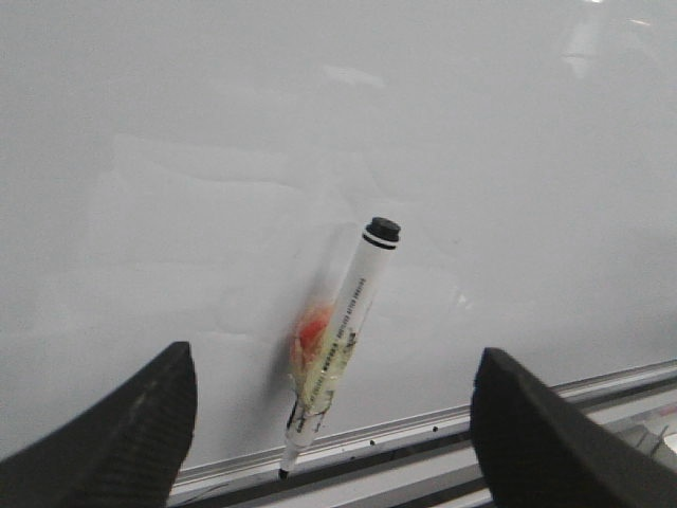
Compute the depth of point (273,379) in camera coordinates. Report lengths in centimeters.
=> About 24.3 cm from the camera.
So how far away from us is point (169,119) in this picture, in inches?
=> About 6.7 in.
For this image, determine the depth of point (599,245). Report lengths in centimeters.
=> Around 31.4 cm.
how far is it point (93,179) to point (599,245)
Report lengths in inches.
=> Close to 10.9 in.
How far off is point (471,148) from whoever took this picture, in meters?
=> About 0.236 m from the camera.
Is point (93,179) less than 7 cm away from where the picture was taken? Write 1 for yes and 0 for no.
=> 0
